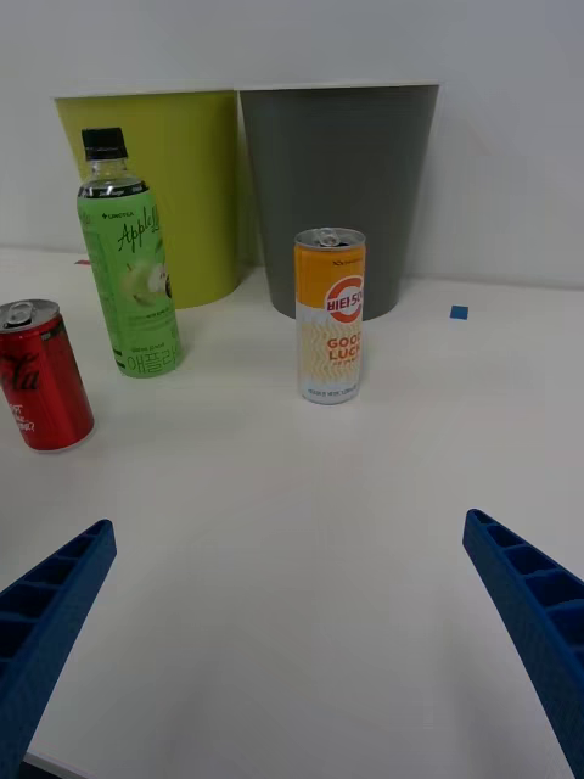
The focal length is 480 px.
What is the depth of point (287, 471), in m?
0.34
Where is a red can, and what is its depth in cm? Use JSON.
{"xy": [39, 374], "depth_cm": 32.5}
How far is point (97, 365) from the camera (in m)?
0.47
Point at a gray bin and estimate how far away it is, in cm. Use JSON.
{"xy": [368, 161], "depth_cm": 43.5}
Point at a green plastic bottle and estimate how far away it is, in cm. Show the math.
Position in the image: (121, 225)
Endpoints: (98, 129), (156, 374)
Apparent size = √((156 − 98)² + (374 − 129)²) = 252 px
Real size ≈ 20.4 cm
Depth = focal length × real size ÷ apparent size = 480 × 20.4 ÷ 252 = 38.9 cm
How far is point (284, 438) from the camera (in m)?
0.37
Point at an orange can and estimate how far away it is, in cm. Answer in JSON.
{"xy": [329, 272], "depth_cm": 33.8}
